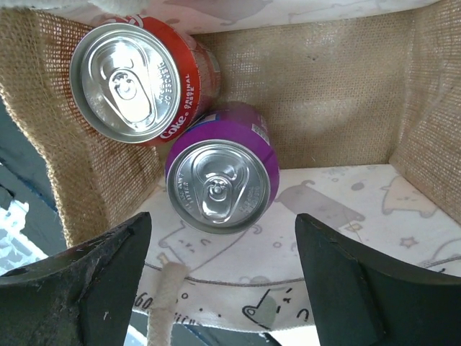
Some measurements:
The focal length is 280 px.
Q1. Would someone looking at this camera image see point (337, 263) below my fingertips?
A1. Yep.

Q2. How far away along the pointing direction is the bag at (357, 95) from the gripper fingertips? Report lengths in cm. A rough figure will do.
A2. Still 12cm.

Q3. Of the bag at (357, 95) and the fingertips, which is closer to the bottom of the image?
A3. The fingertips are nearer the bottom of the image than the bag at (357, 95).

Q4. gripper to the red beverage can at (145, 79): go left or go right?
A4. Left!

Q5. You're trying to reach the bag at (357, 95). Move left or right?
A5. That's right.

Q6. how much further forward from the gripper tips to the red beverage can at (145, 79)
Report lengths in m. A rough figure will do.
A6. About 0.04m.

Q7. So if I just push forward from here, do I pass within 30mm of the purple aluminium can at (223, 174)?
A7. Yep

